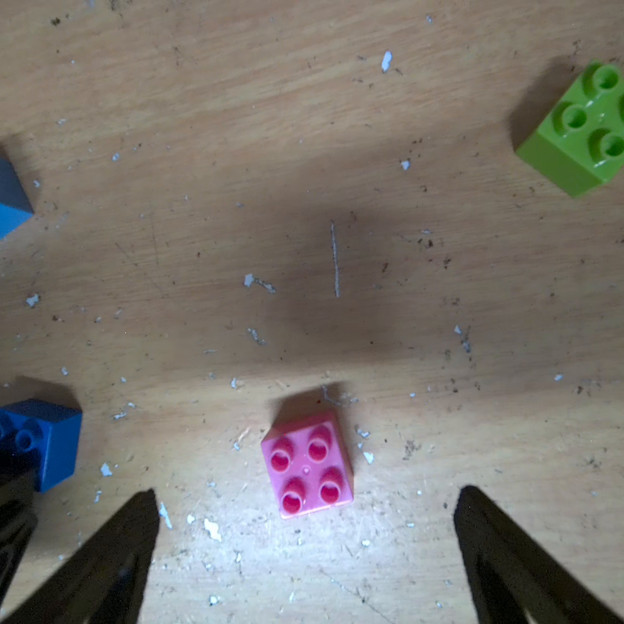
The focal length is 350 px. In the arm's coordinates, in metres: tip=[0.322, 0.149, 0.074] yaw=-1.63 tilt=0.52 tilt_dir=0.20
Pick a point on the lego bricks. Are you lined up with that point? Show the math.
Lego bricks: pixel (307, 465)
Going straight down, the gripper lands at: (313, 451)
Error right in the image ≈ -0.004 m
Error up in the image ≈ -0.006 m
Image right, in the arm's axes = (cos(yaw), sin(yaw)) = (cos(-1.63), sin(-1.63)) = (-0.059, -0.998)
Image up, in the arm's axes = (-sin(yaw), cos(yaw)) = (0.998, -0.059)
Move = error right × image right + error up × image up = -0.004 × (-0.059, -0.998) + (-0.006) × (0.998, -0.059) = (-0.006, 0.004) m
Target = tip + move = (0.322, 0.149) + (-0.006, 0.004) = (0.316, 0.153) m
Length of the move = √((-0.006)² + 0.004²) = 0.007 m
Lined up (within 0.02 m)? 0.007 < 0.02, so yes
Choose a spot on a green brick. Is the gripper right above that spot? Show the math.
Green brick: pixel (591, 127)
Going straight down, the gripper lands at: (313, 451)
Error right in the image ≈ 0.102 m
Error up in the image ≈ 0.115 m
Image right, in the arm's axes = (cos(yaw), sin(yaw)) = (cos(-1.63), sin(-1.63)) = (-0.059, -0.998)
Image up, in the arm's axes = (-sin(yaw), cos(yaw)) = (0.998, -0.059)
Move = error right × image right + error up × image up = 0.102 × (-0.059, -0.998) + 0.115 × (0.998, -0.059) = (0.109, -0.109) m
Target = tip + move = (0.322, 0.149) + (0.109, -0.109) = (0.431, 0.040) m
Length of the move = √(0.109² + (-0.109)²) = 0.154 m
Lined up (within 0.02 m)? 0.154 ≥ 0.02, so no
